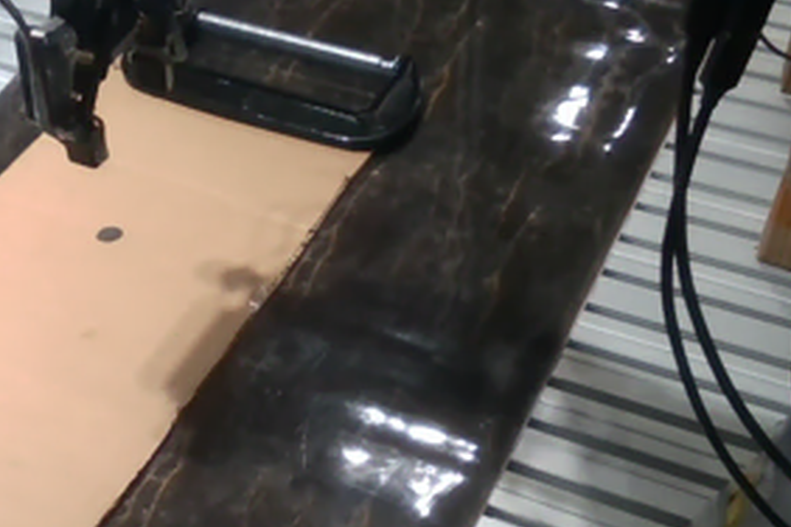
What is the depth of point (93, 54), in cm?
76.3
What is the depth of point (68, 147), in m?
0.796
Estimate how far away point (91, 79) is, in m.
0.765
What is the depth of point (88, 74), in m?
0.766
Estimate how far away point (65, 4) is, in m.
0.737
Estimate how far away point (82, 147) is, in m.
0.796
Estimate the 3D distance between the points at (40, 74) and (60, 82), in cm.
1.2
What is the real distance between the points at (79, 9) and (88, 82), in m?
0.044
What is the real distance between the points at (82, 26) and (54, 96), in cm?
4.4
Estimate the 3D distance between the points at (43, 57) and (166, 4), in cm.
13.6
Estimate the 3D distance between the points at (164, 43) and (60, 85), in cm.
11.7
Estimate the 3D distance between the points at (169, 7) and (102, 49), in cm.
9.2
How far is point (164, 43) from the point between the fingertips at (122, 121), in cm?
5.7
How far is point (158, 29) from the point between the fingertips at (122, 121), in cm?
6.4
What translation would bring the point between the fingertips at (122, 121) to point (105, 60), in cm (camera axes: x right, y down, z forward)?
-0.1, -2.2, -7.2
